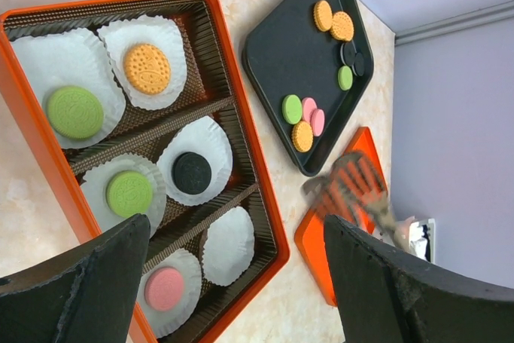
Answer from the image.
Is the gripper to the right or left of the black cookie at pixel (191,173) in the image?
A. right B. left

A

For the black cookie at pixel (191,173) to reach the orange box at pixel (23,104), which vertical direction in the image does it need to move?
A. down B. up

B

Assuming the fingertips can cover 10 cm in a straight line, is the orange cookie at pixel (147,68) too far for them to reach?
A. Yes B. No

A

